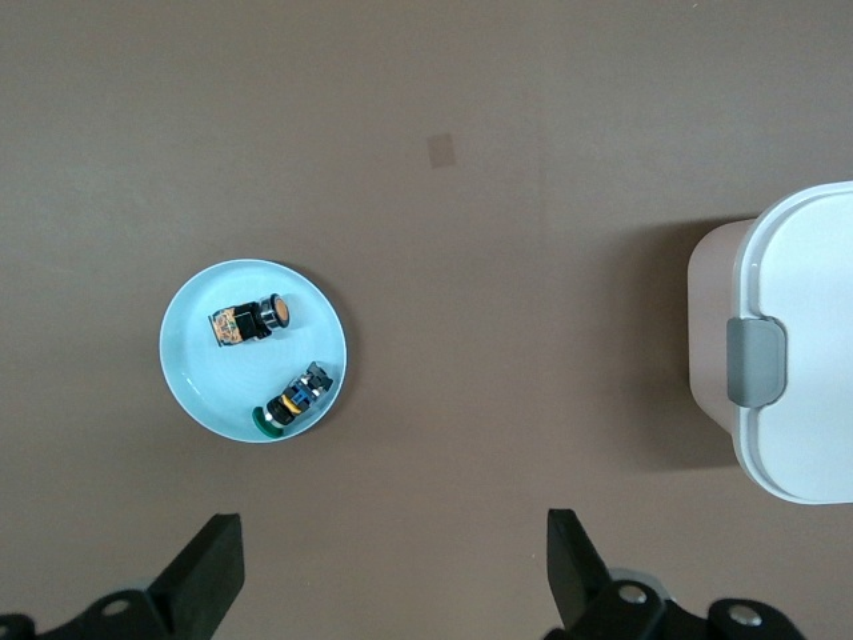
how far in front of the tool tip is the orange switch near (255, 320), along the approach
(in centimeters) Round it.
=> It's 33 centimeters.
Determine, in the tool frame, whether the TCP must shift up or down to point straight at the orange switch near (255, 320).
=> For pointing at the orange switch near (255, 320), the required vertical shift in the gripper's own frame is up.
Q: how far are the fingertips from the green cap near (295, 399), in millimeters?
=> 353 millimeters away.
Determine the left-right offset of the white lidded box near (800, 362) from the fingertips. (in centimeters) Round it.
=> My estimate is 27 centimeters to the right.
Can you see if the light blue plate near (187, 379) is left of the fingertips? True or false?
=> true
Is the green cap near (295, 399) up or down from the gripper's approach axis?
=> In the end effector's frame, the vertical direction toward the green cap near (295, 399) is down.
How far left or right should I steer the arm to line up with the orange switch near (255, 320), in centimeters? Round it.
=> Maybe 16 centimeters to the left.
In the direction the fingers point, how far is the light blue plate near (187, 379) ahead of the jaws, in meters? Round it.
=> The light blue plate near (187, 379) is 0.36 meters ahead.
